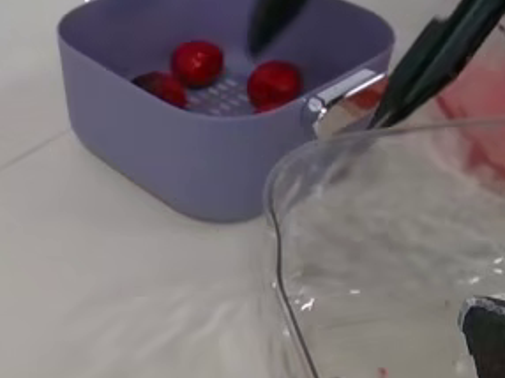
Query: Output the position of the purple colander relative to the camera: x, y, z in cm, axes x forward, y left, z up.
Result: 31.2, -0.8, 5.5
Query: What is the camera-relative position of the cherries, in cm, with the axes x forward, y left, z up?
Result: 41.3, -1.9, 12.2
